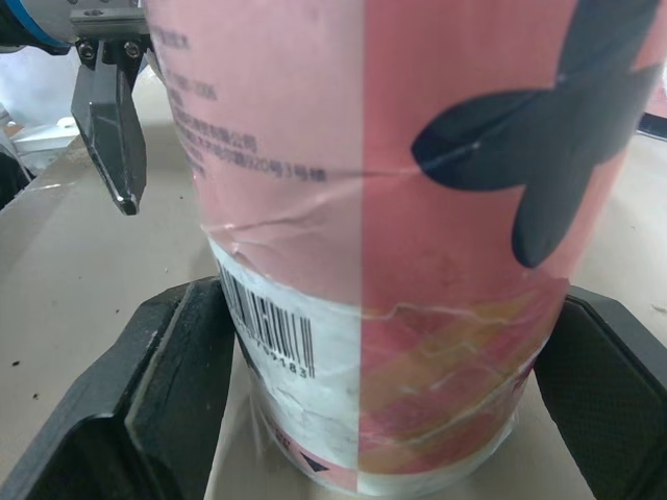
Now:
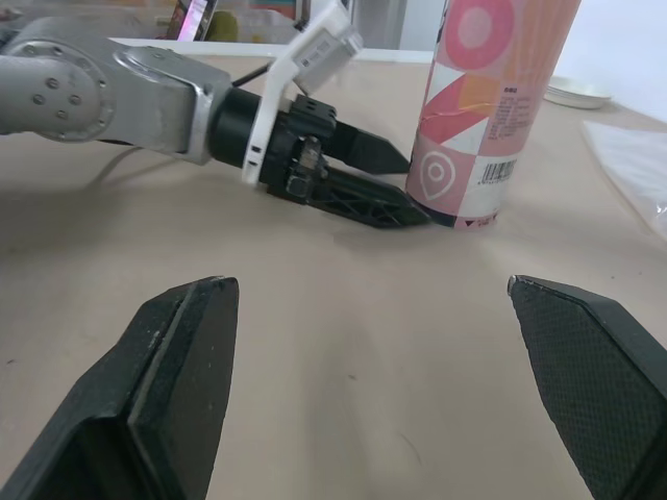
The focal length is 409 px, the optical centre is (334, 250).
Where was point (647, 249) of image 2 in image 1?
out of view
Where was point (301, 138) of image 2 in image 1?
moved
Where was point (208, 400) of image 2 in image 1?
on the gripper
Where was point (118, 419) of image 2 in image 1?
on the gripper
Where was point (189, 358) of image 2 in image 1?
on the gripper
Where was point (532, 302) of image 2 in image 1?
on the gripper
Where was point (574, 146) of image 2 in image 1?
out of view
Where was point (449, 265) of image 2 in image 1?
out of view
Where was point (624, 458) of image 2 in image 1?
on the gripper
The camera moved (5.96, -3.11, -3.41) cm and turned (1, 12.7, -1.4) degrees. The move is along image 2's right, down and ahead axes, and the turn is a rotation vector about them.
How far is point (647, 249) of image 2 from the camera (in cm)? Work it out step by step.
Same point in image 1: out of view, so can't triangulate
Depth ≈ 27.4 cm
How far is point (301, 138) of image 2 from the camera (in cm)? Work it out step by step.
Same point in image 1: it moved, so can't triangulate
Depth ≈ 24.3 cm
